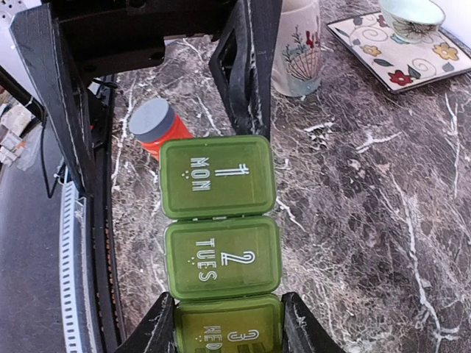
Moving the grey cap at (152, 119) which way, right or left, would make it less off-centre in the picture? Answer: right
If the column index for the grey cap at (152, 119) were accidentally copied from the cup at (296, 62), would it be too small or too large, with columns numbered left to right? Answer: too large
